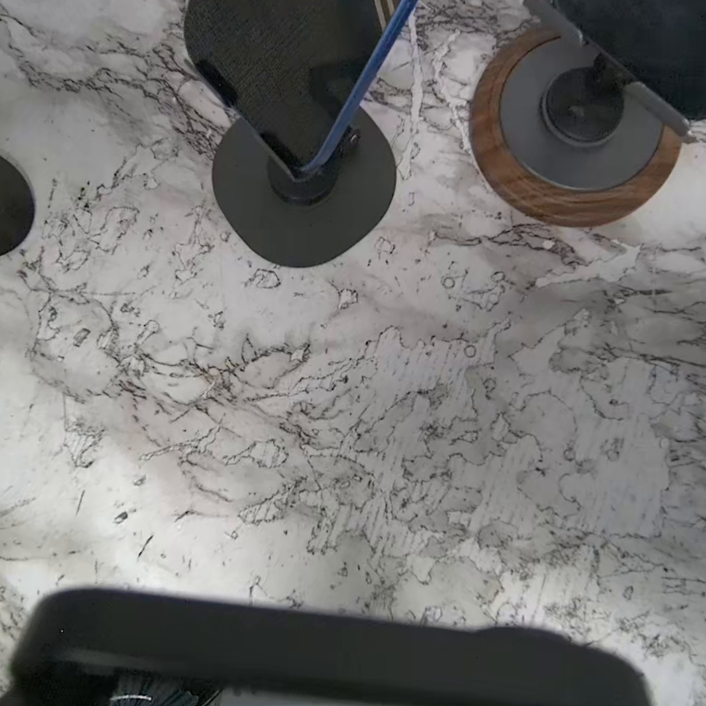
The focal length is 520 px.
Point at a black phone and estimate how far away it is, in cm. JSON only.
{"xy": [692, 3], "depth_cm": 16.2}
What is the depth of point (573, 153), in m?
0.236
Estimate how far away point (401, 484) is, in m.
0.227
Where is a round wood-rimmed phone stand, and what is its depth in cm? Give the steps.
Pixel: (567, 175)
Endpoints: (484, 71), (636, 209)
Size in pixels = sqrt((636 - 484)^2 + (209 - 71)^2) = 205 px
Physical size ≈ 9.2 cm
Distance from the camera = focal length * physical size / size in pixels = 520 * 9.2 / 205 = 23.3 cm
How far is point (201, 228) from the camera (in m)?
0.252
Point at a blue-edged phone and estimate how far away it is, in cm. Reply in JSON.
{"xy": [303, 0], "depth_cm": 16.0}
